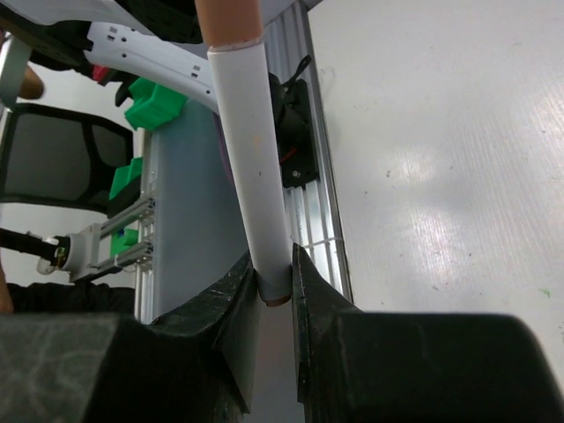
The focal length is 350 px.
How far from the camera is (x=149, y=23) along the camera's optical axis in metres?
0.26

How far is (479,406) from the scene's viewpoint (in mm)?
29

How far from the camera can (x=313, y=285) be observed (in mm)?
98

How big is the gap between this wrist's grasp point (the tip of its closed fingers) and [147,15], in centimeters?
21.1

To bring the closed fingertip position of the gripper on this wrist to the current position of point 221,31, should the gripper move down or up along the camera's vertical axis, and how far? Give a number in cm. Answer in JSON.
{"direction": "up", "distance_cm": 5.8}

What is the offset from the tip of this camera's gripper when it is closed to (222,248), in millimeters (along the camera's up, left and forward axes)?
(-56, 123, 525)

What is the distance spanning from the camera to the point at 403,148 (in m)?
0.48

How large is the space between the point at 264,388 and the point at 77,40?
0.53 m

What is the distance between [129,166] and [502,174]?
4.095ft

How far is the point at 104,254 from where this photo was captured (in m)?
1.00

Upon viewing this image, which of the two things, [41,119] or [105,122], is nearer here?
[41,119]

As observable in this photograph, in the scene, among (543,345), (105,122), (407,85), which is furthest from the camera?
(105,122)

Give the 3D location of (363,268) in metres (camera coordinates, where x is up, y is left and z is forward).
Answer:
(-0.080, -0.102, 0.475)

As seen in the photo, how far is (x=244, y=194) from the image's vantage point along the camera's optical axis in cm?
10.0

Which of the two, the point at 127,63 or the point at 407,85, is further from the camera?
the point at 407,85

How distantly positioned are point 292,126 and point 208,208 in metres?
0.28

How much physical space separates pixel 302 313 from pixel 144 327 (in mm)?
48

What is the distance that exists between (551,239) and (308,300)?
36.8 centimetres

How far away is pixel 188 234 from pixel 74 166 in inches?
34.42

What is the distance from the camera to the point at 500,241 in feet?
1.23

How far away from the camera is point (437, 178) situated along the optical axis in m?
0.44

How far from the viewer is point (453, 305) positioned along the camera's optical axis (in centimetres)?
39.2

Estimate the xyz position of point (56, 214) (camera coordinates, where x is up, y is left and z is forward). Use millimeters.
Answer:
(-19, 867, 1283)

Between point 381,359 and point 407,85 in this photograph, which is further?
point 407,85

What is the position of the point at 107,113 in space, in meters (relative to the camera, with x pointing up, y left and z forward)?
(0.423, 0.799, 1.511)

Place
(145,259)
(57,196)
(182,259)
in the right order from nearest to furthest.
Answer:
(182,259) < (145,259) < (57,196)

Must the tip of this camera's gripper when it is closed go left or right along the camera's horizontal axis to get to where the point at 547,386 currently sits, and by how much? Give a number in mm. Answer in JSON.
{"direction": "right", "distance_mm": 29}
